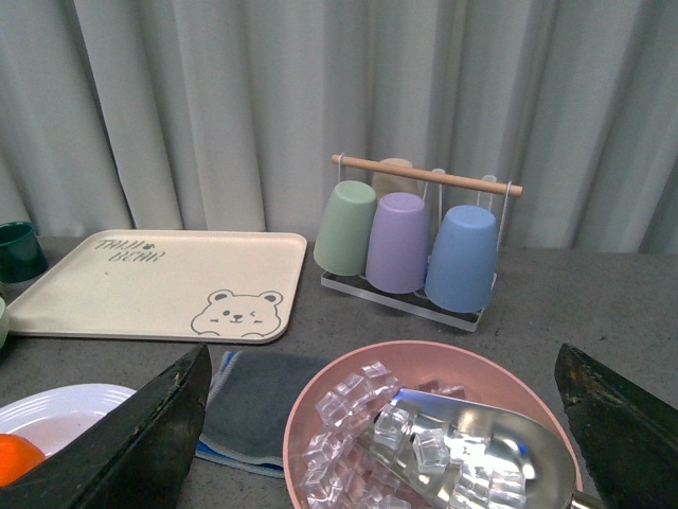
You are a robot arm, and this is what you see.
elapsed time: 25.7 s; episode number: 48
### i need the depth for the metal scoop at [424, 435]
12 inches

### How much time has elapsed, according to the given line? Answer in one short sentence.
The elapsed time is 25.7 s.

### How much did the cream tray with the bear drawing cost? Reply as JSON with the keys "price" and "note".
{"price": null, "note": "The price can't be told from the photo."}

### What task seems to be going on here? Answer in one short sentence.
The gripper seems to be scooping clear ice-like cubes from a pink bowl with a metal scoop.

### What's the distance to the point at [624, 46] from the camera position?
22 inches

### Does the camera see the point at [598, 415] from a shorter distance than the point at [463, 113]? Return a boolean.
True

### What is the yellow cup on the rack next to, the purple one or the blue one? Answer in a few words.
No yellow cup; the front ones are green, purple and blue.

